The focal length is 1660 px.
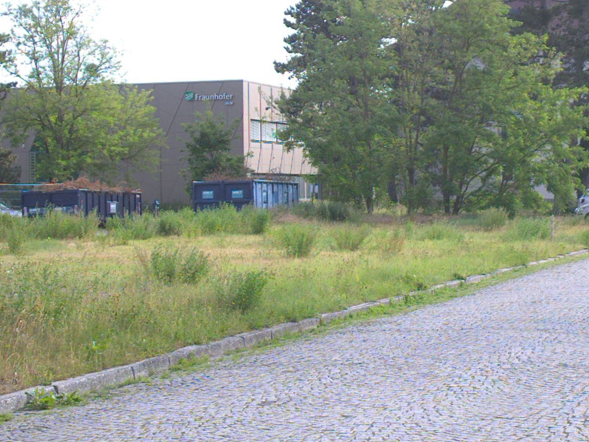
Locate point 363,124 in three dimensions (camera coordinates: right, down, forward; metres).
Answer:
(2.72, -3.82, 65.95)

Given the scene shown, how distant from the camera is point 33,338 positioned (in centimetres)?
1444

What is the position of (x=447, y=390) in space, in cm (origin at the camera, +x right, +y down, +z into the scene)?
(121, 133, 1307)

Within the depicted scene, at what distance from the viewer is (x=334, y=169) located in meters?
70.4

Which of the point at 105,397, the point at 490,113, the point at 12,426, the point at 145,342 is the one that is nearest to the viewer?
the point at 12,426

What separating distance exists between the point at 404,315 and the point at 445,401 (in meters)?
9.86

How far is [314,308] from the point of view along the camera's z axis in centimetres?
2021

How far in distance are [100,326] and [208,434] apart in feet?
16.5

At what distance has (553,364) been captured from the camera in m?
14.6

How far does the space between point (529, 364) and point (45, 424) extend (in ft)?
15.9

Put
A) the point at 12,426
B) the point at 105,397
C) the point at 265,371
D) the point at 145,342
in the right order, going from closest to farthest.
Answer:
the point at 12,426 < the point at 105,397 < the point at 265,371 < the point at 145,342

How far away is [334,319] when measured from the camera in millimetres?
20531

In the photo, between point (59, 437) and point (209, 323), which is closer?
point (59, 437)

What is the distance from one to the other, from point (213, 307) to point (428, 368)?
4943 mm

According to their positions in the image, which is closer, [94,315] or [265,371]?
[265,371]

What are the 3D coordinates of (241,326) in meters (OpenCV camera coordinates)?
(-0.57, 1.12, 17.79)

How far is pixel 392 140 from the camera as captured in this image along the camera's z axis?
73.4 m

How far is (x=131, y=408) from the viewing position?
41.7 feet

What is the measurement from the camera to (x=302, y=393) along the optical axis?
1312cm

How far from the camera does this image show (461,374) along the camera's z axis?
45.9 ft

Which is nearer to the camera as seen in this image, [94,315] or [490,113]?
[94,315]

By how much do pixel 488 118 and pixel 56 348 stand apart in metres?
52.5

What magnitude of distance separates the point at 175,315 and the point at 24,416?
560cm
